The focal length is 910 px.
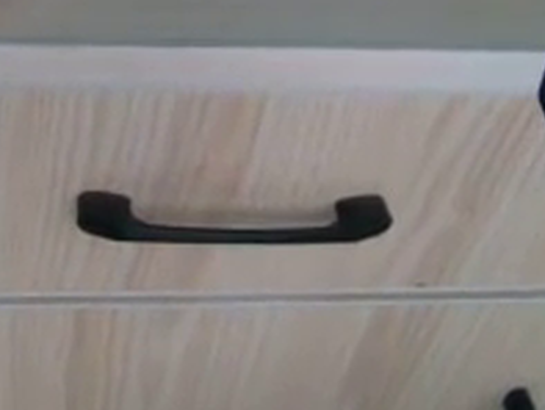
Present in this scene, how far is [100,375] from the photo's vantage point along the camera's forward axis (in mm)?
467

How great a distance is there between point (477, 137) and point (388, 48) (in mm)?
65

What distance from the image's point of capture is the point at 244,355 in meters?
0.47

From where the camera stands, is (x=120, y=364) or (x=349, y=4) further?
(x=120, y=364)

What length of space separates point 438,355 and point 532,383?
0.231 ft

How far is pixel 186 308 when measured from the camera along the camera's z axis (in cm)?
43.3

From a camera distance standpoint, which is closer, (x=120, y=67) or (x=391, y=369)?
(x=120, y=67)

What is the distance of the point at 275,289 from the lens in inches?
16.99

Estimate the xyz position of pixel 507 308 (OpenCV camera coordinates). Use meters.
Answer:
(0.113, 0.050, 0.477)

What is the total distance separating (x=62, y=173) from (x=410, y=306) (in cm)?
19.3

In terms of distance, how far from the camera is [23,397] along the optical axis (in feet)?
1.55

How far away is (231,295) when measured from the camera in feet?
1.41

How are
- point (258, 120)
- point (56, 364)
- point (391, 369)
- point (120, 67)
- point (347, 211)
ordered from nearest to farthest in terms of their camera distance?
point (120, 67)
point (258, 120)
point (347, 211)
point (56, 364)
point (391, 369)

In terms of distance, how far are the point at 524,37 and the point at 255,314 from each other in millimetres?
179

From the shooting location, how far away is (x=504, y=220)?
422 millimetres

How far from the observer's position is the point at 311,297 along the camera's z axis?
1.454 feet

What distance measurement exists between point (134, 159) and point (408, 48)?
0.11 meters

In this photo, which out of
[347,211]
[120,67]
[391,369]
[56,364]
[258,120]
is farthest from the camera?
[391,369]

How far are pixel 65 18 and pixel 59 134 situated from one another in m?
0.05

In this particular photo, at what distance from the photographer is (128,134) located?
340 mm

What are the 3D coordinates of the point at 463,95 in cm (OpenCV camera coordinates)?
(7.1, -4.1, 35.6)

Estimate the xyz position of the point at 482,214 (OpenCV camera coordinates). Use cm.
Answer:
(9.0, 0.4, 41.6)

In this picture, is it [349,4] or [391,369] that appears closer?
[349,4]
